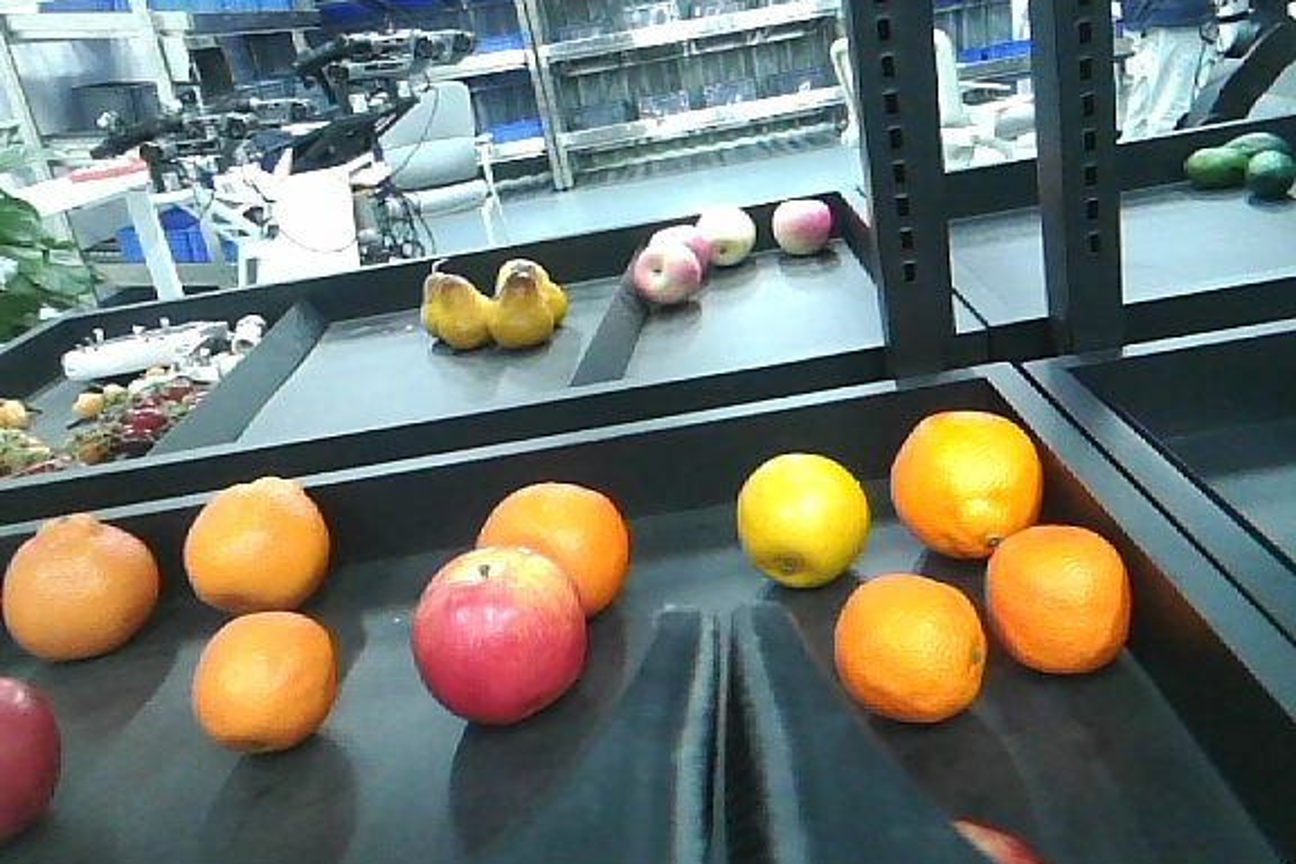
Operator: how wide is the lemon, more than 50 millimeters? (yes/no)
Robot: Yes.
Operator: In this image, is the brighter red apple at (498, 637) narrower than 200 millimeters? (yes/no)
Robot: Yes.
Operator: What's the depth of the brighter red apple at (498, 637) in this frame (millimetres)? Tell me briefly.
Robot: The brighter red apple at (498, 637) sits 594 millimeters from the camera.
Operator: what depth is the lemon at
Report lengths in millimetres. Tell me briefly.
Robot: Relative to the camera, the lemon sits at a depth of 682 millimeters.
